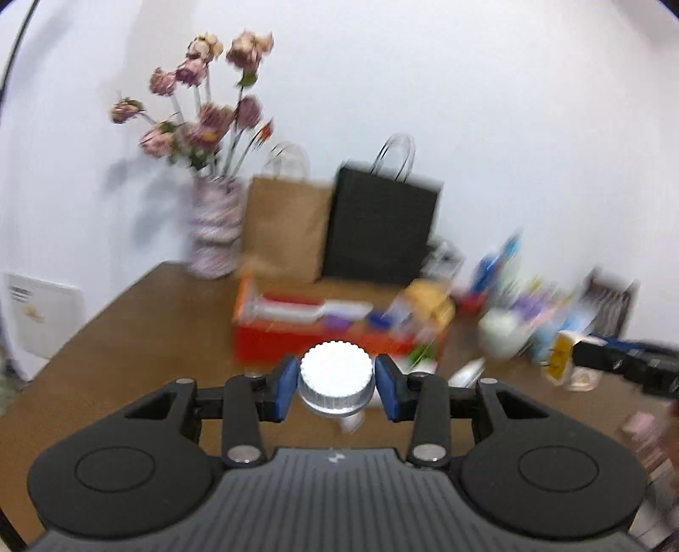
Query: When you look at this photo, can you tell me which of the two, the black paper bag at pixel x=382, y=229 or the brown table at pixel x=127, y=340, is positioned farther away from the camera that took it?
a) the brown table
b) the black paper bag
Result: b) the black paper bag
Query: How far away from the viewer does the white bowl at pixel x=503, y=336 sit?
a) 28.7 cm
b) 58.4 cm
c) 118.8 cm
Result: b) 58.4 cm
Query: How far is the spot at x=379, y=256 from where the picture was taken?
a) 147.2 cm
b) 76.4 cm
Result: b) 76.4 cm
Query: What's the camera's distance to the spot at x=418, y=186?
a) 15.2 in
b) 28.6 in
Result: b) 28.6 in
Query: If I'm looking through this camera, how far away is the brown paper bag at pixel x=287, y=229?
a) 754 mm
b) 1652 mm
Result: a) 754 mm
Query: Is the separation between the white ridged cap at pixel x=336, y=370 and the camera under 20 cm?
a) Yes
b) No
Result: a) Yes
